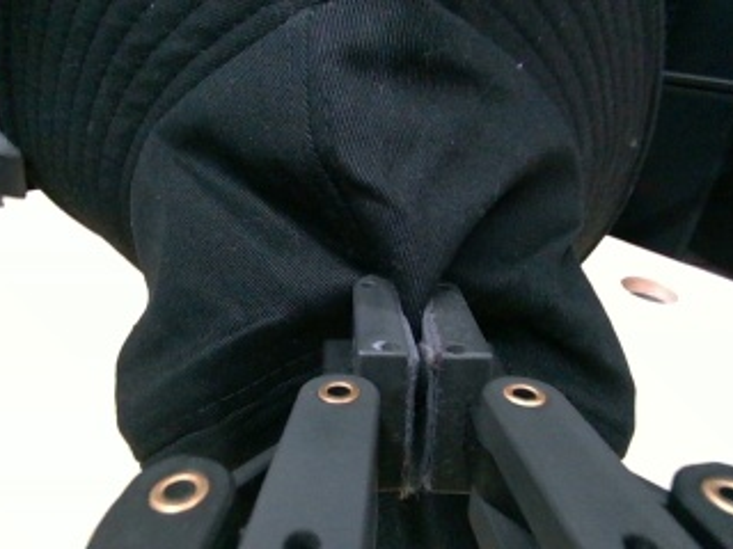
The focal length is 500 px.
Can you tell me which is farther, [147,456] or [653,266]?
[653,266]

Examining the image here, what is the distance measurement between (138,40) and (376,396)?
10.1cm

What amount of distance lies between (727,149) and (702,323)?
3.602 feet

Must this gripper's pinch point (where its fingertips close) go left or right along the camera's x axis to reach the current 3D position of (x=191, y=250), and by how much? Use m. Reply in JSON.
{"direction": "left", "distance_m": 0.040}

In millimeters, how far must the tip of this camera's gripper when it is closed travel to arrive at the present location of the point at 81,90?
117

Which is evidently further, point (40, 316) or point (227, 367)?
point (40, 316)

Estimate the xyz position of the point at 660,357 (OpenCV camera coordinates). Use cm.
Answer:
(21.7, 6.2, 37.1)

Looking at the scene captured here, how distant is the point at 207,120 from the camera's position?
0.313 feet

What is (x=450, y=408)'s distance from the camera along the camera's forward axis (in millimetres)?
79

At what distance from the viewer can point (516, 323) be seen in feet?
0.364

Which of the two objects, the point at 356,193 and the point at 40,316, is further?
the point at 40,316

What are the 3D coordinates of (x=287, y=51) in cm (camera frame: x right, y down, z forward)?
(-1.5, -4.1, 9.2)

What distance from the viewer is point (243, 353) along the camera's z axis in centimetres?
9.4

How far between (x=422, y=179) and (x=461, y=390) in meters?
0.039

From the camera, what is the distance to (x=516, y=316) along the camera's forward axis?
109 mm

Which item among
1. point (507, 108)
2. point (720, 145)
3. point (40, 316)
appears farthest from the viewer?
point (720, 145)

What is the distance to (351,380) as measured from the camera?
0.235 feet

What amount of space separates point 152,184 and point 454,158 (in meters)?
0.066

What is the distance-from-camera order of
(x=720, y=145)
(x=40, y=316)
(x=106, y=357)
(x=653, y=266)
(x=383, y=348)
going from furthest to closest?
(x=720, y=145) → (x=653, y=266) → (x=40, y=316) → (x=106, y=357) → (x=383, y=348)

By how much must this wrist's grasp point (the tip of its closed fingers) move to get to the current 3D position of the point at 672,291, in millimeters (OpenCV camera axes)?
(273, 9, 347)

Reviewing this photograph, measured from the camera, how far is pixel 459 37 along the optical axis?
9.4cm

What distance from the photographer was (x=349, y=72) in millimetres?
91

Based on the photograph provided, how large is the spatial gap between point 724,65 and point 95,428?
5.318 feet

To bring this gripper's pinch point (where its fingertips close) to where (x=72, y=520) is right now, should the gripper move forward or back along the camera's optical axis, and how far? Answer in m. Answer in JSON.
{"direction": "forward", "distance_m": 0.117}

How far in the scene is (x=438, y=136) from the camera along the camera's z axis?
0.095 meters

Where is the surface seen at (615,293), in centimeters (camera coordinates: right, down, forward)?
(22.2, 1.7, 45.0)

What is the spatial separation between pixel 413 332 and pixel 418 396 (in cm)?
1.4
